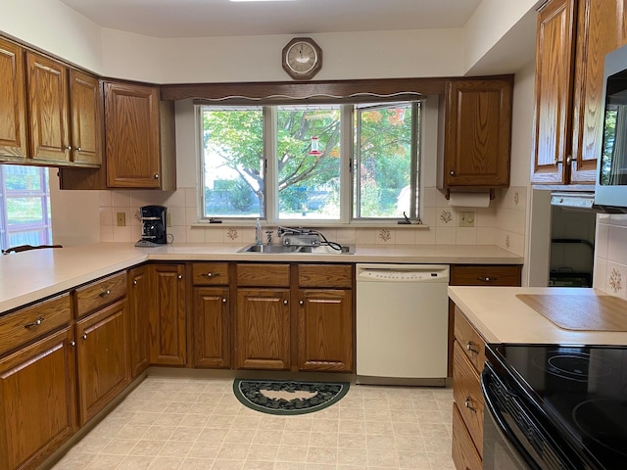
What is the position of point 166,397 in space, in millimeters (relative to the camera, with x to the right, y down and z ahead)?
(-933, 1026, 2807)

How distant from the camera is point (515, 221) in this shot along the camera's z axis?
114 inches

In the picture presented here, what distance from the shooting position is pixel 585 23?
1492 millimetres

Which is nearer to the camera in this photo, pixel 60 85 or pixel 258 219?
pixel 60 85

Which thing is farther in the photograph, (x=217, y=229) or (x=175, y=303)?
(x=217, y=229)

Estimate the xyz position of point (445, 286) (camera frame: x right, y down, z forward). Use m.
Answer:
(0.84, 0.33, 2.81)

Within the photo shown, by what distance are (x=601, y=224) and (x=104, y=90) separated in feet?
9.90

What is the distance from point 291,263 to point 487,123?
5.27 ft

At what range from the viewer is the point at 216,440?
2.33 m

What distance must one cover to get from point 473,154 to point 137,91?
2.35 m

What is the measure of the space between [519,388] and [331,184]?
8.29ft

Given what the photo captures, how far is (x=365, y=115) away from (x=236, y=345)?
193 cm

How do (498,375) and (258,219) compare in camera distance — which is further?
(258,219)

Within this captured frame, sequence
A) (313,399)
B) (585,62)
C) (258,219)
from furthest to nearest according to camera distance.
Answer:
1. (258,219)
2. (313,399)
3. (585,62)

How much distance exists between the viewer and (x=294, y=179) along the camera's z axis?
11.4 feet

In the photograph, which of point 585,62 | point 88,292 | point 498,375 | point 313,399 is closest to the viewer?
point 498,375

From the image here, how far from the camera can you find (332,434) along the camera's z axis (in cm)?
238

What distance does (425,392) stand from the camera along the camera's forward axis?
2.88 metres

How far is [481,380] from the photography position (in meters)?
1.34

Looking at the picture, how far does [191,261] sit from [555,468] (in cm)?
245

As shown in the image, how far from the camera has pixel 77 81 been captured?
277cm

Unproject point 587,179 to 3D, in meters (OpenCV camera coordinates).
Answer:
(0.91, -0.18, 1.47)

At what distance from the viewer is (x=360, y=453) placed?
222cm
